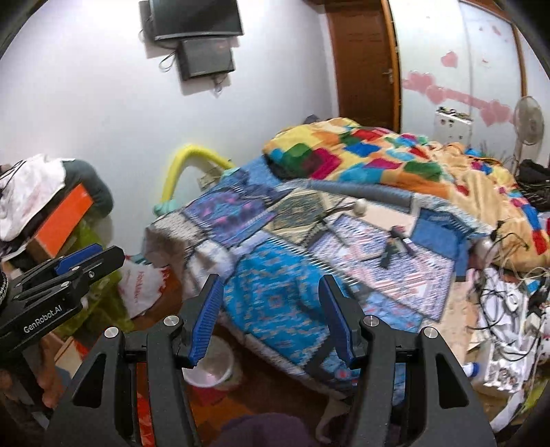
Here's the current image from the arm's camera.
Compared with the point at (443, 184), is the point at (329, 113) farther from the camera?

yes

How far is the point at (425, 228) from where the picture was taken? Report lengths in m. No need to be exact. Just the number.

0.43

What depth does the camera see the point at (345, 396) at? Report lengths in m. No need to be exact. Just the number.

0.30

Estimate depth: the point at (108, 233). Report lengths in m. No need to be exact. Just the number.

0.94

Which of these is closer to the viewer: the point at (294, 324) or the point at (169, 132)?

point at (294, 324)

